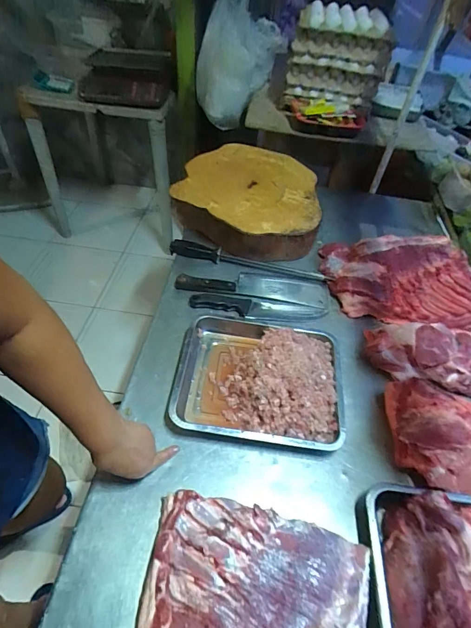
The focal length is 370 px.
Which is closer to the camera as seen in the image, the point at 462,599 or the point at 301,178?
the point at 462,599

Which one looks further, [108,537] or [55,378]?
[108,537]

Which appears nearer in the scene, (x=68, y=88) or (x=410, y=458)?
(x=410, y=458)

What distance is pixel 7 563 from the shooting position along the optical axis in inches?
40.34

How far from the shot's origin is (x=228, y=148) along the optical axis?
1.140m

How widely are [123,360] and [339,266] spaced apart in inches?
42.21

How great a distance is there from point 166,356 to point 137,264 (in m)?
1.270

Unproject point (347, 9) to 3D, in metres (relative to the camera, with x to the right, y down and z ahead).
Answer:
(0.370, -1.003, 1.232)

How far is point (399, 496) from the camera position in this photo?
1.893ft

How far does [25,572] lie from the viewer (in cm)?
100.8

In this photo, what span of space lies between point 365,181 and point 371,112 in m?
0.215

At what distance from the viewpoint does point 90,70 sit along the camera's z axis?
1.510 m

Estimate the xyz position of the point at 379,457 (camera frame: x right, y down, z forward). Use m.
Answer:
(0.253, 0.251, 0.656)

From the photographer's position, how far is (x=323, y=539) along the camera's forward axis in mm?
523

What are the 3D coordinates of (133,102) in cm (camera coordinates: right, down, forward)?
(-38.7, -80.4, 142.0)

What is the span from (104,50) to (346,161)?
1217 mm

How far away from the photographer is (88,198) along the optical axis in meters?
2.189

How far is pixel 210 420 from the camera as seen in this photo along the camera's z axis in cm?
66.6

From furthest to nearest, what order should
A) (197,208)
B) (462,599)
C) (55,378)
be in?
(197,208) > (462,599) > (55,378)

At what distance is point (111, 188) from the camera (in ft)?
7.071

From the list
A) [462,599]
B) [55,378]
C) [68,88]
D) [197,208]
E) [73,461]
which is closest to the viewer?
[55,378]

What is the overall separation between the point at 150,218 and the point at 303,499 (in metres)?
1.852

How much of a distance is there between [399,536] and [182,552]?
30.3 centimetres
